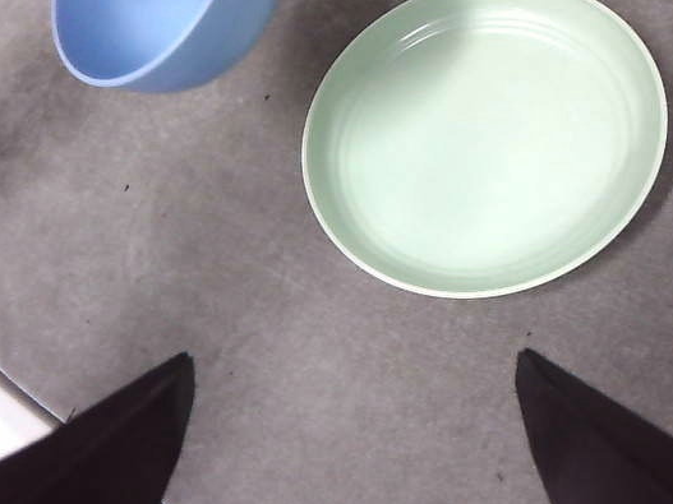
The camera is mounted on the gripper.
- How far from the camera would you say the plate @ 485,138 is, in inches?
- Close to 13.2 inches.
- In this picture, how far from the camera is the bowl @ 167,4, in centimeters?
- 33.1 centimeters from the camera.
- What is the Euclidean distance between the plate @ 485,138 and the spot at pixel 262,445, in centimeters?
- About 21.9 centimeters apart.
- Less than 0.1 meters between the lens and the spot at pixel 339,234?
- no
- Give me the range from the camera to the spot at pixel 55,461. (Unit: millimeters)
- I'd say 82 millimeters.
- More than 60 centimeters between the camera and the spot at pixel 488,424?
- no
